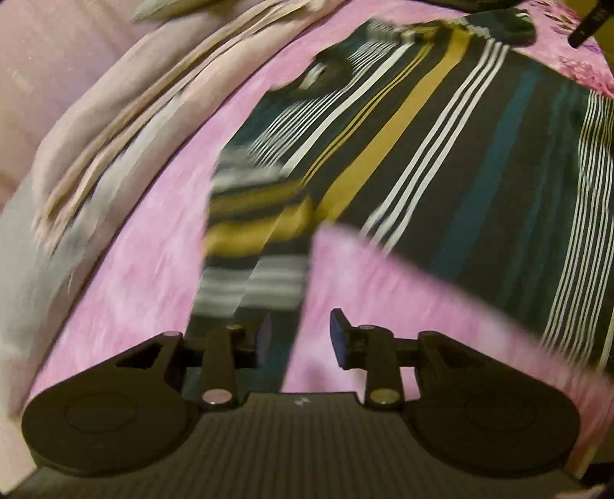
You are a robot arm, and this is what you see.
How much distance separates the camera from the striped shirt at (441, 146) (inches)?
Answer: Looks like 11.0 in.
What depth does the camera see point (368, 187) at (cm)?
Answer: It's 28.6 cm away.
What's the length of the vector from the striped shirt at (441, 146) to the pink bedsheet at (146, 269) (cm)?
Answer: ~41.2 cm
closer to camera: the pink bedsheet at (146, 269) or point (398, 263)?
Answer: It's point (398, 263).
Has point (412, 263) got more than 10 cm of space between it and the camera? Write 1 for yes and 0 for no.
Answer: 1
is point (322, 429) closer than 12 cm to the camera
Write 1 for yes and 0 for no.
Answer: 1
